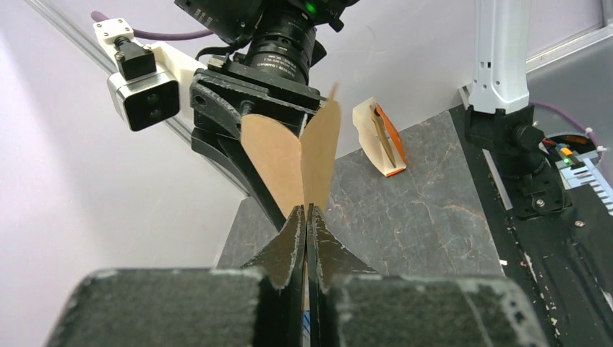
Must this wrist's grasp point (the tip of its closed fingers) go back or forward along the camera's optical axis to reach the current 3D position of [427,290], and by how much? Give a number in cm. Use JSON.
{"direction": "back", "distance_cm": 11.7}

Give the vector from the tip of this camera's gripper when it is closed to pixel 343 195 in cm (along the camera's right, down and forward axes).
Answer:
(8.1, 3.4, 61.5)

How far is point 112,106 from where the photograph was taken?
810 mm

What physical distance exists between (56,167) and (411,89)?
82.9 centimetres

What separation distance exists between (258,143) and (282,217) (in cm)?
5.7

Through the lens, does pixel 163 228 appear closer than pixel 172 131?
Yes

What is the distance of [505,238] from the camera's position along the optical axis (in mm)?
483

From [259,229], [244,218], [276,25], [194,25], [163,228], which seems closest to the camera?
[276,25]

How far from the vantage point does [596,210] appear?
1.365ft

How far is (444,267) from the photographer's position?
49.6cm

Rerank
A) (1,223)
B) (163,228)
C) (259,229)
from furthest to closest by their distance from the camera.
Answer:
(259,229)
(163,228)
(1,223)

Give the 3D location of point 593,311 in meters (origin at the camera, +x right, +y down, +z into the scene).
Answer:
(0.323, 0.158, 0.356)

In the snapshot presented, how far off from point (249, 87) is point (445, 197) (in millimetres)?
484

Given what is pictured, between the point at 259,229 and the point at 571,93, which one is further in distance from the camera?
the point at 259,229

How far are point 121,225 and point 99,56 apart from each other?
43.3cm

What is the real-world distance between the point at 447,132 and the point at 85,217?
0.82m

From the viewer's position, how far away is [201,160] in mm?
995

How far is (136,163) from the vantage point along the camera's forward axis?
2.662ft

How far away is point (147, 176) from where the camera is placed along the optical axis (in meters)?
0.82

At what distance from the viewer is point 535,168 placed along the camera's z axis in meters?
0.48

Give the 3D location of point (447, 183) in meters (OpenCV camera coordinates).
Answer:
(0.262, 0.018, 0.602)

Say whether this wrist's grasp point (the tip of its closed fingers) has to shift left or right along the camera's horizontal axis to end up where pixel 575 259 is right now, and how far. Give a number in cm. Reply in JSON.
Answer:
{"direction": "right", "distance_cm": 34.1}

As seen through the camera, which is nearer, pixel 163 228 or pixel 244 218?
pixel 163 228

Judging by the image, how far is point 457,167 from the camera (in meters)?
0.61

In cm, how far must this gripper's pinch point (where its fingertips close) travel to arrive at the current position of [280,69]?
13.3

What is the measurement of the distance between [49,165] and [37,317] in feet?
0.97

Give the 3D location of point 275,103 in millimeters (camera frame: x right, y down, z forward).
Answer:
(-24, -47, 208)
